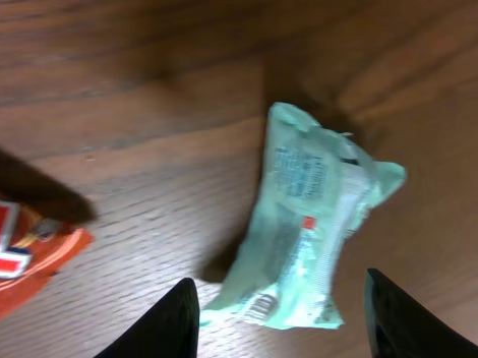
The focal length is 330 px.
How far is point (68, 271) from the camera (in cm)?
16.8
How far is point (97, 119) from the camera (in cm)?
15.4
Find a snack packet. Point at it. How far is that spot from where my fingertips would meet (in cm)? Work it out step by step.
Where the fingertips would meet: at (270, 302), depth ≈ 9.5 cm
Snack packet: at (325, 182), depth ≈ 14.3 cm
Forward = object depth - fingertip depth = 14.3 - 9.5 = 4.8 cm
Right of the fingertips ≈ 2.4 cm
Down from the fingertips ≈ -3.4 cm
Distance = √(forward² + right² + down²) = √(4.8² + 2.4² + (-3.4)²) = 6.4 cm
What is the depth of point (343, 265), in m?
0.216
